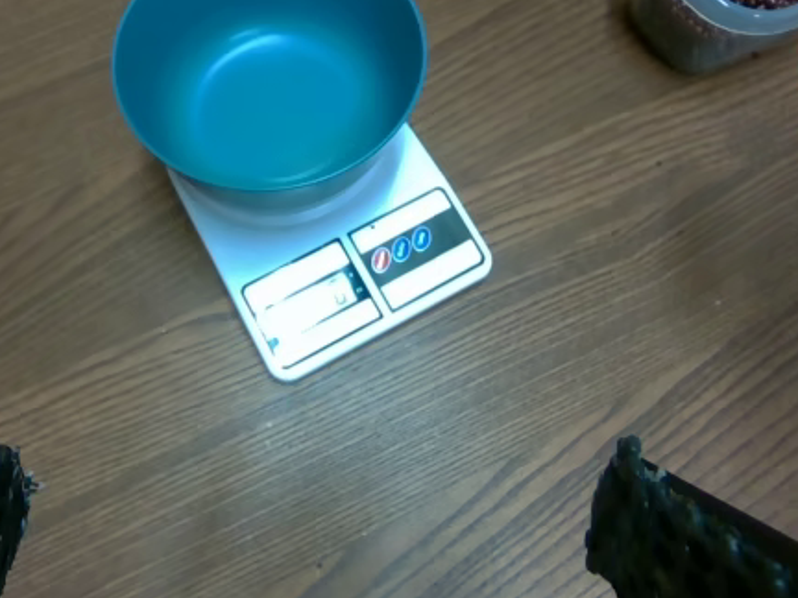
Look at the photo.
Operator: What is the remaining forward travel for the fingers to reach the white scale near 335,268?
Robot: The forward distance from the fingertips along the gripper's pointing direction to the white scale is 25.6 centimeters.
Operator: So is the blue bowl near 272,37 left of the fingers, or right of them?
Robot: With respect to the fingers, the blue bowl is located on the left.
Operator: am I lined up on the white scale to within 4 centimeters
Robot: no
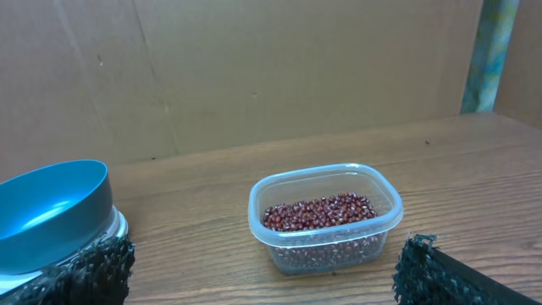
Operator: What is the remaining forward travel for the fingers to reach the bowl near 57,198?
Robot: The forward distance from the fingertips along the gripper's pointing direction to the bowl near 57,198 is 26.0 centimeters.
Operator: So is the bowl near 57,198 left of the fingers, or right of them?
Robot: With respect to the fingers, the bowl near 57,198 is located on the left.
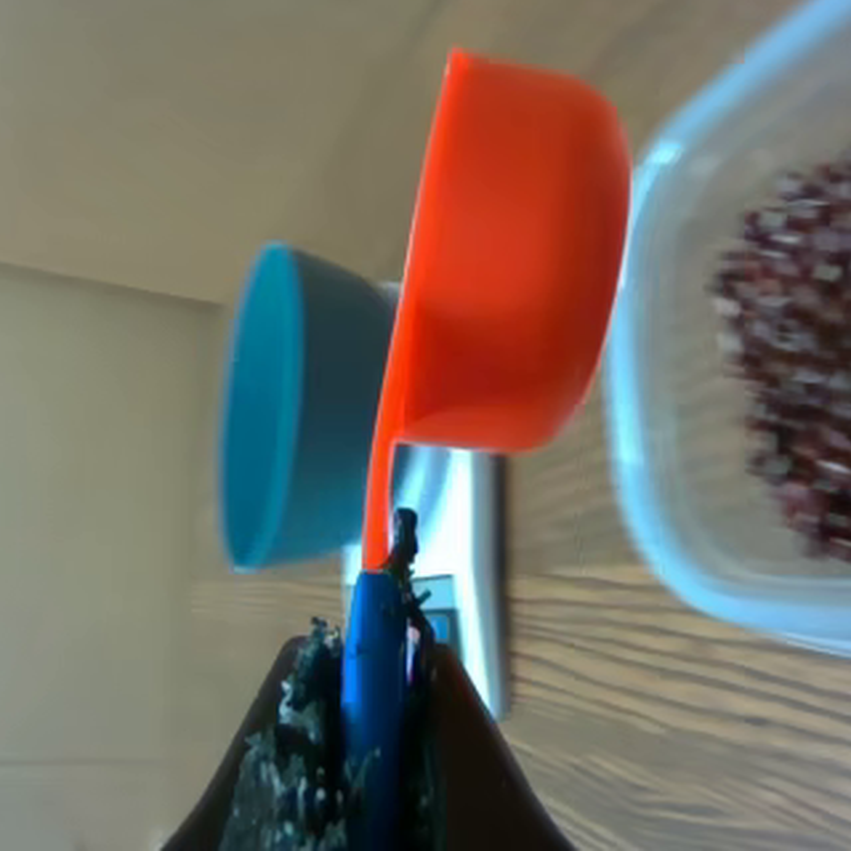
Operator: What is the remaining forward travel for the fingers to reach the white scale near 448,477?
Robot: The forward distance from the fingertips along the gripper's pointing direction to the white scale is 27.6 centimeters.
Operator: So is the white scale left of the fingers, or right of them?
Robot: With respect to the fingers, the white scale is located on the right.
